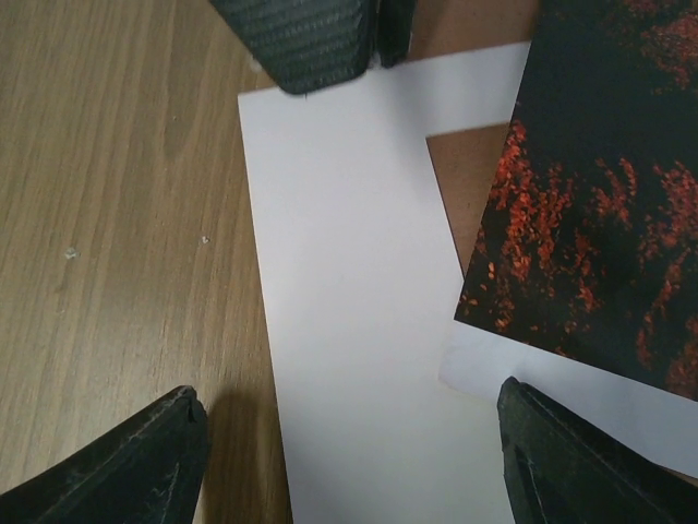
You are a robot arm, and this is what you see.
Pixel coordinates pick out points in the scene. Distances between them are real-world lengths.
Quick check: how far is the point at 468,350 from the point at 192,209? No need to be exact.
8cm
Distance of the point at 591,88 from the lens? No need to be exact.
12cm
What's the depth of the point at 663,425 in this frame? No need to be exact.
9cm
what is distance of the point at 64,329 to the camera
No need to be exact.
11cm
